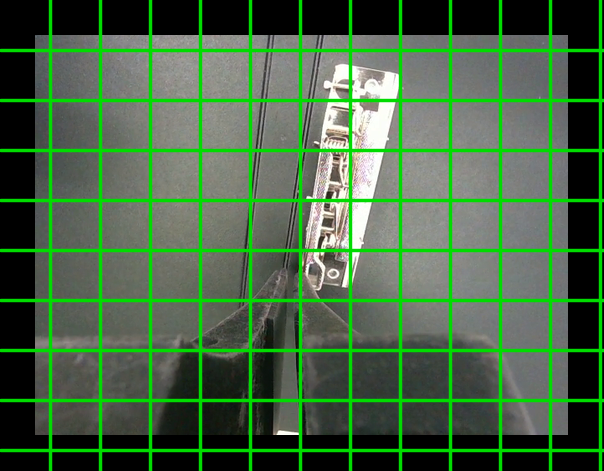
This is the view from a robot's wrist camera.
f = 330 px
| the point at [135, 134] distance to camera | 14 cm |
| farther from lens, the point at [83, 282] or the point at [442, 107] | the point at [83, 282] |
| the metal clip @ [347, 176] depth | 15 cm |
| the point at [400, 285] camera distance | 17 cm |
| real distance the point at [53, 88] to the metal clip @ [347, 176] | 13 cm |
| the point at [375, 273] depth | 17 cm |
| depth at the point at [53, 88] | 14 cm |
